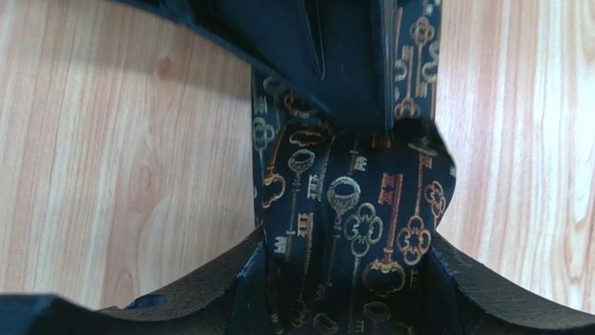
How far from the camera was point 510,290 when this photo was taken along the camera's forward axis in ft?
0.260

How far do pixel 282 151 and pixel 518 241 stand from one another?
0.384 ft

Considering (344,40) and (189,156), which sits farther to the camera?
(189,156)

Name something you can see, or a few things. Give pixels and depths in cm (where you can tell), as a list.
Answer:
- desk [73, 148]: 17.9 cm
- partly rolled tie [357, 207]

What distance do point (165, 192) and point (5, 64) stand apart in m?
0.079

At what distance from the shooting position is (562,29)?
0.180m

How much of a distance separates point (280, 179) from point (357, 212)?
0.082 feet

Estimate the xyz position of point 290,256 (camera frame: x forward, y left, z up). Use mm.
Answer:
(117, 2, -24)

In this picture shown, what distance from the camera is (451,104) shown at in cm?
17.8

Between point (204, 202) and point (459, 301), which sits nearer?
point (459, 301)

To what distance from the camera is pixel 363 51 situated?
135 millimetres

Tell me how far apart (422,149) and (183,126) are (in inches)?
3.94

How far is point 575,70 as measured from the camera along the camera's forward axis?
17.9cm

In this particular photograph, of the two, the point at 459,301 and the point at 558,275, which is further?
the point at 558,275

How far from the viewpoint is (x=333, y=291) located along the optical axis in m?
0.114

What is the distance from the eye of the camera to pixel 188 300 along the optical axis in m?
0.077

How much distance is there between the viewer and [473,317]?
67 millimetres

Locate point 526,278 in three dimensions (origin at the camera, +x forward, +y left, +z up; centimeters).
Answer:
(17.5, -10.1, -4.9)
